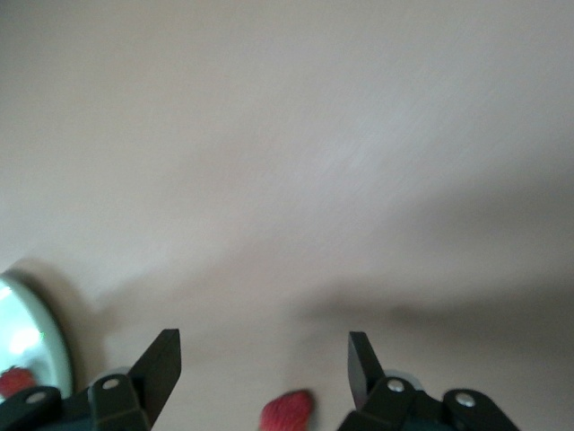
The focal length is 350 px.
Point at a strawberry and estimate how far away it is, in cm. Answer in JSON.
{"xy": [285, 413], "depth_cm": 23.2}
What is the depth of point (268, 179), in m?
0.231
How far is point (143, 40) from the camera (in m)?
0.265
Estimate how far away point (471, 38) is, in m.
0.170
